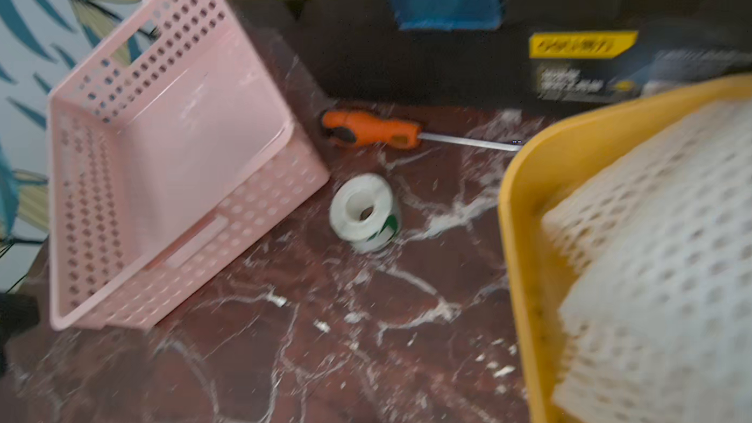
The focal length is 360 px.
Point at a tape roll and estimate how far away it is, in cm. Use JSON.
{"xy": [362, 211], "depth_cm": 30.1}
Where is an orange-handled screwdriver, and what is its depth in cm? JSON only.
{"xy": [355, 128], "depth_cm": 32.3}
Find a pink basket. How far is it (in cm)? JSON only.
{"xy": [183, 157], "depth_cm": 44.3}
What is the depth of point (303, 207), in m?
0.351
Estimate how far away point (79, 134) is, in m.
0.445
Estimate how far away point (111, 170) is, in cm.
45.6
